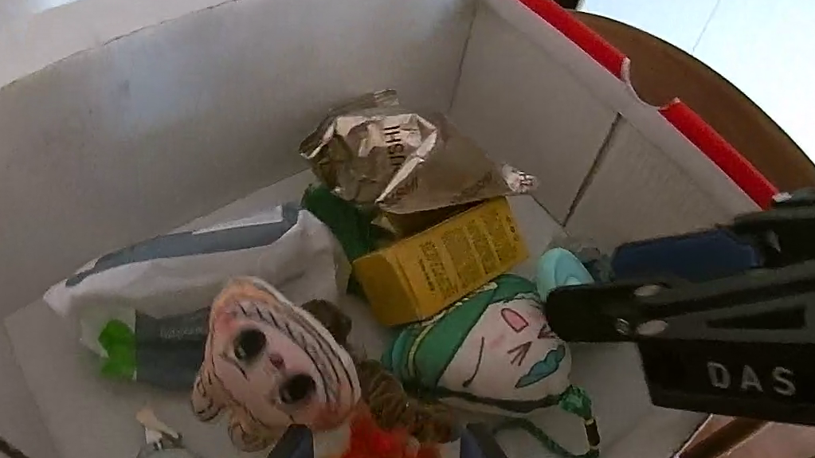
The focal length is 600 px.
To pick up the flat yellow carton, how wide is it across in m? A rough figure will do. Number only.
0.03
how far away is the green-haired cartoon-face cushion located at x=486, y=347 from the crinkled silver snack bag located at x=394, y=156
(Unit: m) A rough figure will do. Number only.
0.08
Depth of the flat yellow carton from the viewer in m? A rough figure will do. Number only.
0.23
